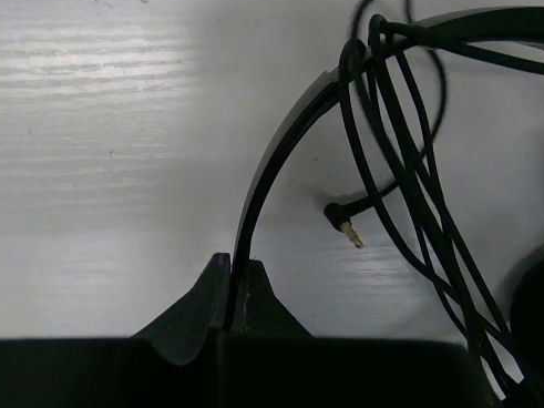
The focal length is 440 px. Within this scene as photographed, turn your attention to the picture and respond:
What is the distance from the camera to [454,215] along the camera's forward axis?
18.9cm

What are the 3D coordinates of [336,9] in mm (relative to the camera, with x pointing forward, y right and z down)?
(160, 23, -70)

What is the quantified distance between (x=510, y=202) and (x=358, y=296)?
77mm

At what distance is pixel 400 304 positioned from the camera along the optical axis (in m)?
0.20

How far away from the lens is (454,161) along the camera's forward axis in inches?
7.17

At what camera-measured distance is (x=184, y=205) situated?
0.17 meters

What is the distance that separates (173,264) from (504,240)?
0.15m

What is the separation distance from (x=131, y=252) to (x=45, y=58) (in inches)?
3.14

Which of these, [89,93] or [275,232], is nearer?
[89,93]

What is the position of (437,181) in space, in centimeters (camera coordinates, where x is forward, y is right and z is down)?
(17.8, 6.6, -0.9)

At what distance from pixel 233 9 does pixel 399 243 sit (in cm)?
11.4

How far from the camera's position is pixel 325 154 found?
17.5 centimetres

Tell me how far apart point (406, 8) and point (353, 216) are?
0.267 ft

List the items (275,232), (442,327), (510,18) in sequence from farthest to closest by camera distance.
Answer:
(442,327), (275,232), (510,18)

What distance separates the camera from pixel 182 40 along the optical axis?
0.16m

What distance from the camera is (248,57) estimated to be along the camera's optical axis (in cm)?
16.1

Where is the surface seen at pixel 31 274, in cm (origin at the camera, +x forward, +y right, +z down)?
(17.7, -10.1, 2.9)

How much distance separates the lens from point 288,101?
0.17 meters

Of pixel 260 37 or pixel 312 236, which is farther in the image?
pixel 312 236

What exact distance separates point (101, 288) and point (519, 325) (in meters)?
0.18

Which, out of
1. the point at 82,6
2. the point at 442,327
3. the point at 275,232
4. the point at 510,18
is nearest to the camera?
the point at 510,18

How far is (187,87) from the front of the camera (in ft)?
0.53

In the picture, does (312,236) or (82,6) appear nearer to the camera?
(82,6)
